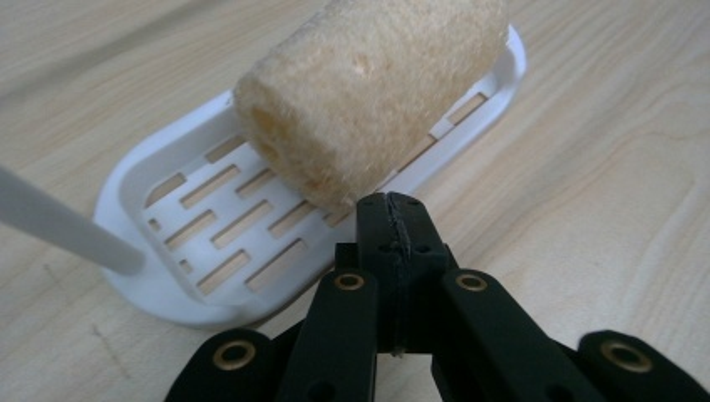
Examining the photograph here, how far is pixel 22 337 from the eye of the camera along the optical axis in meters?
0.103

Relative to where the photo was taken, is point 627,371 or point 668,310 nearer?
point 627,371

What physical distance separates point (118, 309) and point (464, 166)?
0.409 ft

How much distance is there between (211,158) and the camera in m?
0.128

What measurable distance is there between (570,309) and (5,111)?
0.686 feet

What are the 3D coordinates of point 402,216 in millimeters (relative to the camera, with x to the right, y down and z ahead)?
(12, 4, 88)

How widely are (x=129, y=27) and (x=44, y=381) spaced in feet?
0.440

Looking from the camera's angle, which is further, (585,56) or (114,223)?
(585,56)

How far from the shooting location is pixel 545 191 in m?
0.136

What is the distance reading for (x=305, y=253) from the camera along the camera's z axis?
116 millimetres

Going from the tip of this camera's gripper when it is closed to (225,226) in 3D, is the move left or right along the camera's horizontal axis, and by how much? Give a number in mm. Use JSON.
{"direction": "left", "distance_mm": 52}

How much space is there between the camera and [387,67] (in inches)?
3.71

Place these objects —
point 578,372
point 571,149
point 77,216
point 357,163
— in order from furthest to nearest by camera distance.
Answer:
point 571,149
point 357,163
point 77,216
point 578,372

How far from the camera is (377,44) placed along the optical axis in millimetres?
94

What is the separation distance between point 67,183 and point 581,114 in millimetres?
198

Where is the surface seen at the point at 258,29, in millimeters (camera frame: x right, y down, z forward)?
(-42, -75, 158)

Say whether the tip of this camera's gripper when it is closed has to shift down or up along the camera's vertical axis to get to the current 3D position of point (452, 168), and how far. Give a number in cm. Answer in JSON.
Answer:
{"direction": "up", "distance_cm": 2.0}

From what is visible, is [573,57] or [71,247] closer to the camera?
[71,247]

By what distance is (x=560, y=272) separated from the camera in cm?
12.4

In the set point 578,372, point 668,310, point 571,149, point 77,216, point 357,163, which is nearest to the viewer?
point 578,372

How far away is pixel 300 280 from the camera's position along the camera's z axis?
0.367 feet

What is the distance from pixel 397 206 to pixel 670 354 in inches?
4.10

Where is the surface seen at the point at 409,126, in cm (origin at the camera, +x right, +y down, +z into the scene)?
(1.5, -2.1, 10.0)

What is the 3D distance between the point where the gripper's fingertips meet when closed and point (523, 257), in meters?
0.051

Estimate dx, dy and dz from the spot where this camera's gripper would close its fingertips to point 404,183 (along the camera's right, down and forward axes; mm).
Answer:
(8, -14, 15)

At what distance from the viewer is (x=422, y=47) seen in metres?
0.099

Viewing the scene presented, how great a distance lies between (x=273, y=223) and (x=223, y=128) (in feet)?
0.127
